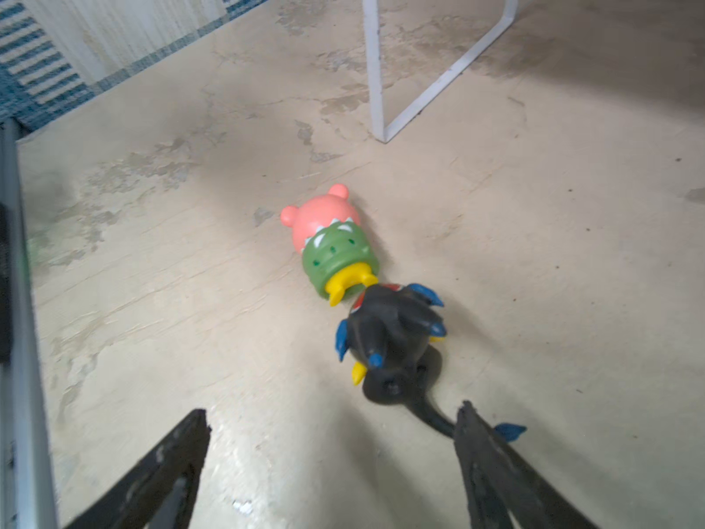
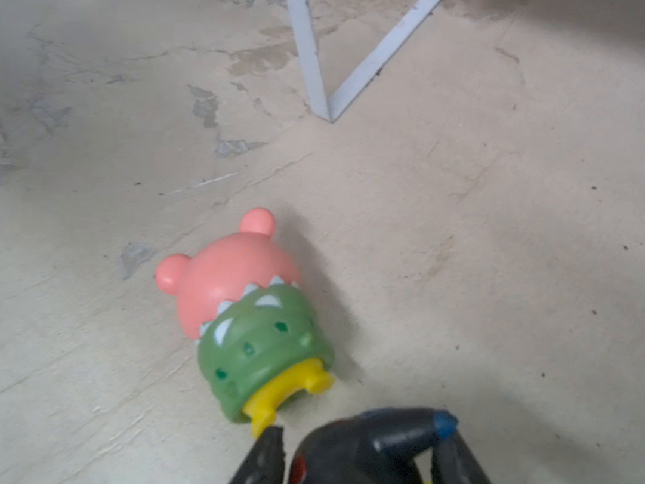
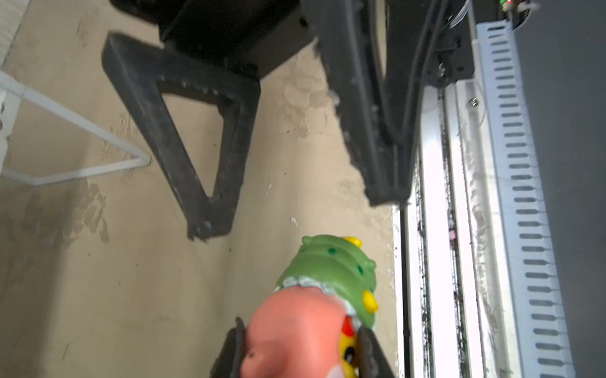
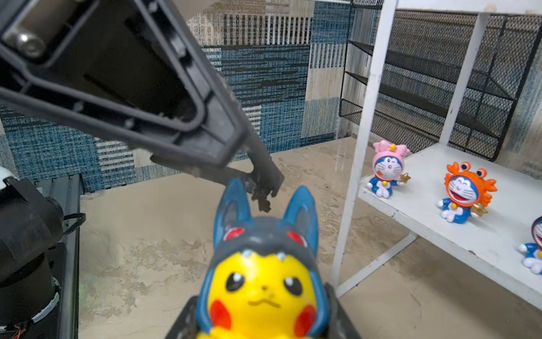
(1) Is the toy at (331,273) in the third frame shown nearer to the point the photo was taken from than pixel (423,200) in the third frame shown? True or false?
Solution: true
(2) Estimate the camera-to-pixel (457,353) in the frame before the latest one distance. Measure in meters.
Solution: 0.254 m
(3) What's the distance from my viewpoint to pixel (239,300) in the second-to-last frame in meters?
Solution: 0.315 m
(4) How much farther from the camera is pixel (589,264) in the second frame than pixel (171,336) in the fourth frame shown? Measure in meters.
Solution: 0.081 m
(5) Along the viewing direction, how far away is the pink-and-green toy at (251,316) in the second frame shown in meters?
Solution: 0.125 m
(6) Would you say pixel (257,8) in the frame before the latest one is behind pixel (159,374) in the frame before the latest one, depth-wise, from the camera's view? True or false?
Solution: false
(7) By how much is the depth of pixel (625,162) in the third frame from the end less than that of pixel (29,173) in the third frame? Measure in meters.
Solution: 0.281 m
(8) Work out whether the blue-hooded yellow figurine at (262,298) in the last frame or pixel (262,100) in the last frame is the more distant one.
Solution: pixel (262,100) in the last frame
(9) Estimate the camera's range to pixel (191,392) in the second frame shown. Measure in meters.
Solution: 0.159 m
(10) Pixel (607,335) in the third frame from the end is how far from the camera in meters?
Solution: 0.140 m
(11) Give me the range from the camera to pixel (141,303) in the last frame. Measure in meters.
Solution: 0.371 m
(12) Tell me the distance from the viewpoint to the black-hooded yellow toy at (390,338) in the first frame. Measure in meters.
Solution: 0.111 m
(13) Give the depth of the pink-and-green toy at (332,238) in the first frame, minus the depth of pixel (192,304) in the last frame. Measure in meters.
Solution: 0.071 m
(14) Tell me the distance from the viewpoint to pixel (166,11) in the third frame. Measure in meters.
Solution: 0.117 m
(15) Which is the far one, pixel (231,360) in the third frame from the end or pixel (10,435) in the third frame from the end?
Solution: pixel (10,435) in the third frame from the end
